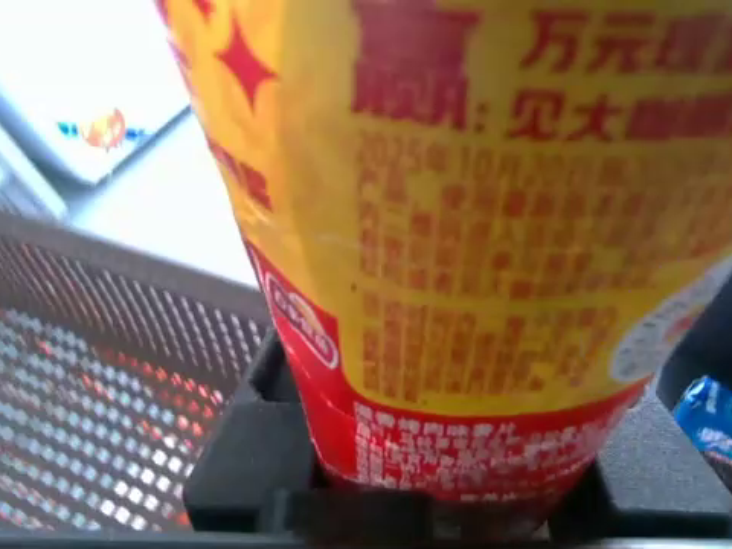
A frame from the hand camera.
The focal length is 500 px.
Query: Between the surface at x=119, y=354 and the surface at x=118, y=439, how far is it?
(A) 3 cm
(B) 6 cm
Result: B
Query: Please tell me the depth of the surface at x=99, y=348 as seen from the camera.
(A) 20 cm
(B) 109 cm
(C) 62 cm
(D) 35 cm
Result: D
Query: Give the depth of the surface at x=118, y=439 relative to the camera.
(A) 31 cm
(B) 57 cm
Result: A
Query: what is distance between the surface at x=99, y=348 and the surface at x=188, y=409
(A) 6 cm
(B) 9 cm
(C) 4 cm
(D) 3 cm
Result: B
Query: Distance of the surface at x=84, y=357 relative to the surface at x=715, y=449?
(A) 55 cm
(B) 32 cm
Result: A
